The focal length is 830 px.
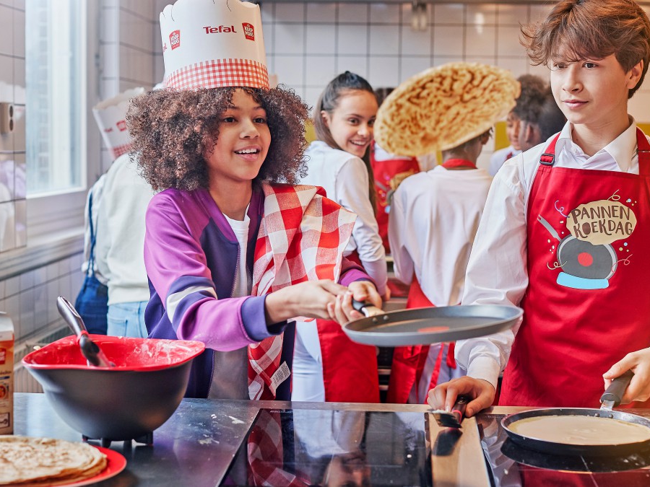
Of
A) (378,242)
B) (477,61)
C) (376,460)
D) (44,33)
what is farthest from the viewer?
(477,61)

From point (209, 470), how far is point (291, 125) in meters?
0.86

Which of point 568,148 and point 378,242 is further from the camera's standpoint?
point 378,242

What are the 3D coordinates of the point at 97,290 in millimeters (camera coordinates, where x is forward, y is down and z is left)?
(2915, 163, 790)

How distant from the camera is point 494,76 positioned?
2.74 m

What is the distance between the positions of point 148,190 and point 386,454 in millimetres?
1603

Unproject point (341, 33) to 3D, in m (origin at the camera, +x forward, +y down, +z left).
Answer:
(4.61, -1.16, -0.09)

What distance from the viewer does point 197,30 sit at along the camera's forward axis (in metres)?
1.60

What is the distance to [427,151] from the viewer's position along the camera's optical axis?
2.91m

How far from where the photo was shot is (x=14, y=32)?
109 inches

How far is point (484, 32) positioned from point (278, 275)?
3.32m

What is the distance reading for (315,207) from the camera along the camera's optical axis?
5.54ft

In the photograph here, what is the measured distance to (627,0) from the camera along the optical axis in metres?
1.62

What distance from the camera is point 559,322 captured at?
164cm

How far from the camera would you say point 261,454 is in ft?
3.89

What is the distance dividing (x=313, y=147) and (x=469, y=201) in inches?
24.0

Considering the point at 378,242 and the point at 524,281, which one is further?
the point at 378,242

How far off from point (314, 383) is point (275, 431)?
1439 mm

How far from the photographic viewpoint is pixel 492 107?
2766 millimetres

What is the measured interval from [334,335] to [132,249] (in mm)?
697

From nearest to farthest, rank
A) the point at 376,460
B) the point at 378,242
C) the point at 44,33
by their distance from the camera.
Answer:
the point at 376,460 → the point at 378,242 → the point at 44,33

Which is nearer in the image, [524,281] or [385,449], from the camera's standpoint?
[385,449]

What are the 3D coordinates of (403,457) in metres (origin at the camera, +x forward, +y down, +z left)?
(1.17, 0.30, -0.11)
